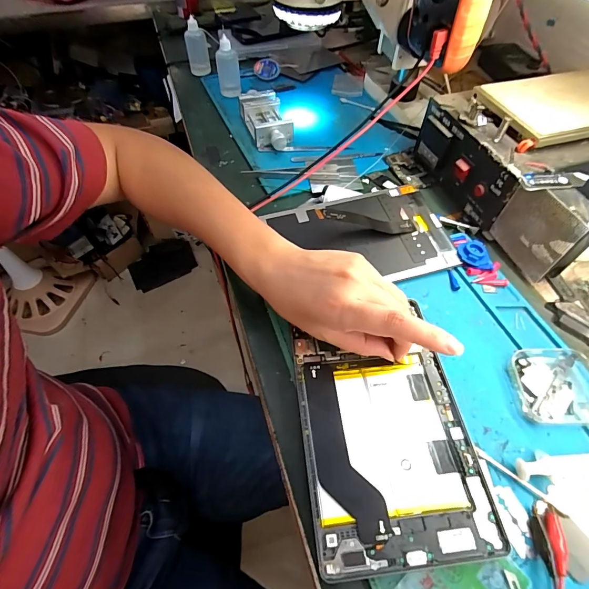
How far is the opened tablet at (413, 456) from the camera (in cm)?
28.0
